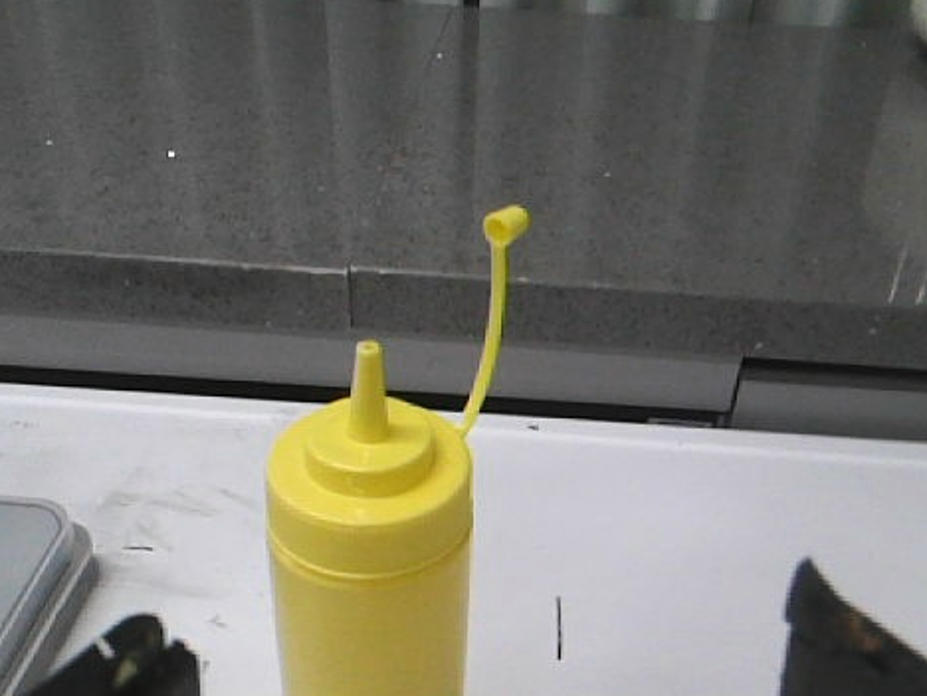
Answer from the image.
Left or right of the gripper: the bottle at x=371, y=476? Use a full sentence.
With the gripper as reference, the bottle at x=371, y=476 sits to the left.
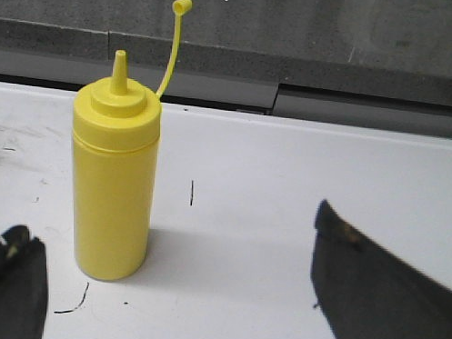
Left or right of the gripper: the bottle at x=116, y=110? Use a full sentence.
With the gripper as reference, the bottle at x=116, y=110 sits to the left.
